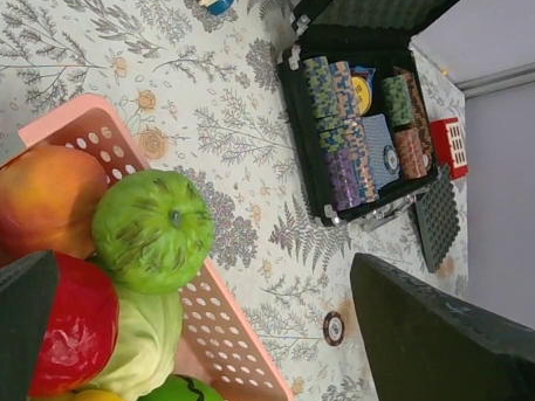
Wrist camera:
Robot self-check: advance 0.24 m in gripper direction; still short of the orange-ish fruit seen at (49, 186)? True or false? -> False
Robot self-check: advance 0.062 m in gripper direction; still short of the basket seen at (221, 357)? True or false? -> True
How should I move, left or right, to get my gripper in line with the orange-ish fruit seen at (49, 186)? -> left
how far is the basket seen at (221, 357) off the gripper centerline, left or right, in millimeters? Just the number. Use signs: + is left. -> -13
